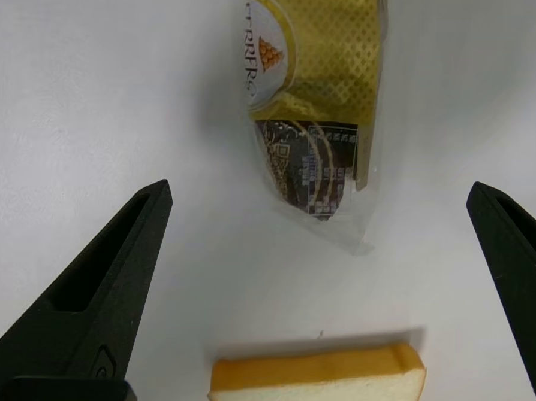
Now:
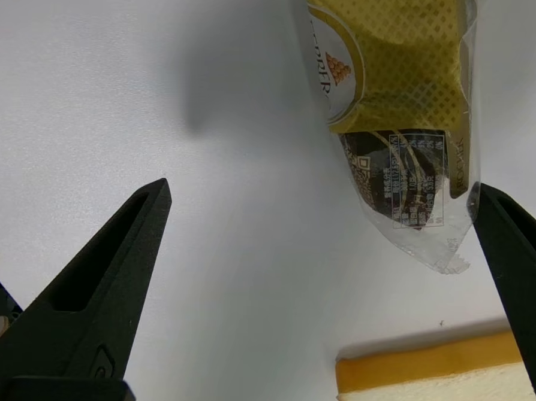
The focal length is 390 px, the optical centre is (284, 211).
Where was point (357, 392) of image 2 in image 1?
[228, 392]
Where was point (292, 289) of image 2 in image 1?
[181, 277]
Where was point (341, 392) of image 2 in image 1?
[212, 391]
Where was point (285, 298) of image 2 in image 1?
[173, 285]
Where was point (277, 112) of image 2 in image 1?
[195, 92]
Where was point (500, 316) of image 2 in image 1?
[378, 331]
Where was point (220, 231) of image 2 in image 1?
[116, 202]
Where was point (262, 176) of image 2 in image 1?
[170, 153]
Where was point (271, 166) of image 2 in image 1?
[180, 145]
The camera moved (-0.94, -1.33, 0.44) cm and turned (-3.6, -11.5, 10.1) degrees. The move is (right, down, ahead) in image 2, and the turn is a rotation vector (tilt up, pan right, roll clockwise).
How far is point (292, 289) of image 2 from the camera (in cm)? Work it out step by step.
Same point in image 1: (181, 277)
Lens distortion: small
With the camera's turn undone = (181, 277) rotated by (3.6, 11.5, -10.1) degrees = (272, 260)
Disparity in y = 260 − 289 = -29 px
Pixels from centre = 260 − 211 = 49 px
Depth = (focal length × move down − pixels from centre × move ahead) / disparity = (390 × (-1.33) − 49 × 0.44) / (-29) = (-518.7 − 21.56) / (-29) = -540.26 / (-29) = 18.6 cm
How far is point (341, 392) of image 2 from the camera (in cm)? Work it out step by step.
Same point in image 1: (212, 391)
Lens distortion: small
With the camera's turn undone = (212, 391) rotated by (3.6, 11.5, -10.1) degrees = (321, 363)
Disparity in y = 363 − 392 = -29 px
Pixels from centre = 363 − 211 = 152 px
Depth = (focal length × move down − pixels from centre × move ahead) / disparity = (390 × (-1.33) − 152 × 0.44) / (-29) = (-518.7 − 66.88) / (-29) = -585.58 / (-29) = 20.2 cm
